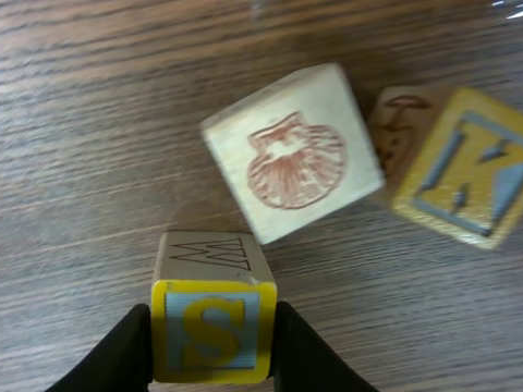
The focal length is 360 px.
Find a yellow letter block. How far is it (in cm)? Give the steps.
Position in the image: (214, 288)
Endpoints: (151, 305), (273, 309)
Size in the image = √((273 − 151)² + (309 − 305)²) = 122 px
Real size ≈ 2.9 cm
Distance = focal length × real size / size in the image = 360 × 2.9 / 122 = 8.6 cm
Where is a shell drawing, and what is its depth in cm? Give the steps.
Position in the image: (295, 170)
Endpoints: (248, 185), (342, 138)
Size in the image = √((342 − 248)² + (185 − 138)²) = 105 px
Real size ≈ 2.2 cm
Distance = focal length × real size / size in the image = 360 × 2.2 / 105 = 7.5 cm
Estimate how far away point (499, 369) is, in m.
0.130
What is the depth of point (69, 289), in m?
0.114
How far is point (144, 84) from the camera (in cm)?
9.8
